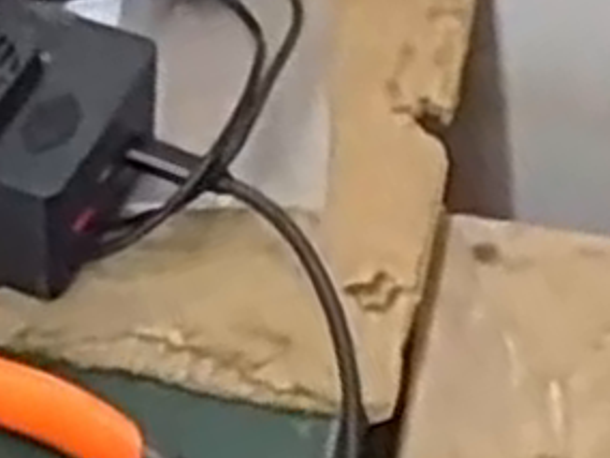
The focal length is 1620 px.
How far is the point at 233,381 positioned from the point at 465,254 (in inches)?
4.22

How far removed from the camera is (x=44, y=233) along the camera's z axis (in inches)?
17.11

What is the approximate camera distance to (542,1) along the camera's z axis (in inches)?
24.64

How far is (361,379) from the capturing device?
0.443m

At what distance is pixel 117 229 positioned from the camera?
461 millimetres

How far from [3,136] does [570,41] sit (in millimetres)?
279

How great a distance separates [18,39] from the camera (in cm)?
44.2

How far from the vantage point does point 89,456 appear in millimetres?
414

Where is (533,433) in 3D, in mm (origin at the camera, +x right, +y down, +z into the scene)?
(63, 57, 468)

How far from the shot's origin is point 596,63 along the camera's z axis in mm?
643

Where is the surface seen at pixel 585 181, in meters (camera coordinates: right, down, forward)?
(0.114, -0.020, 0.681)

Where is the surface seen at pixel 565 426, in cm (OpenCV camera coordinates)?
(7.3, 5.5, 47.1)

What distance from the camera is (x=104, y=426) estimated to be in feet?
1.364

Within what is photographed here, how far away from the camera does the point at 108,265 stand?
0.463 metres

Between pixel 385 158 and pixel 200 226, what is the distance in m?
0.064
